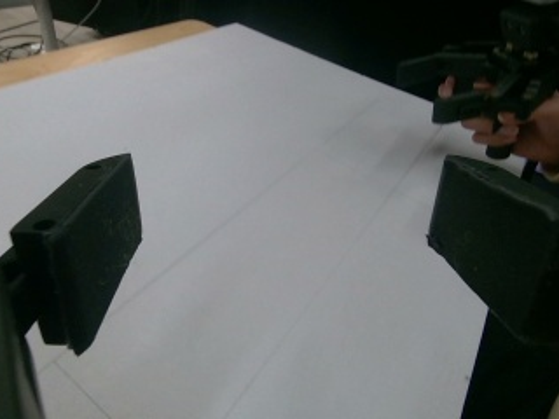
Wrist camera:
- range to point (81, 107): 15.3 inches
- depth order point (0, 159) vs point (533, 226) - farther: Point (0, 159)
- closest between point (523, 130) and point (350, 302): Point (350, 302)
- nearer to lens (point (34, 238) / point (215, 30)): Point (34, 238)
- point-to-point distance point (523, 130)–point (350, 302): 11.2 inches
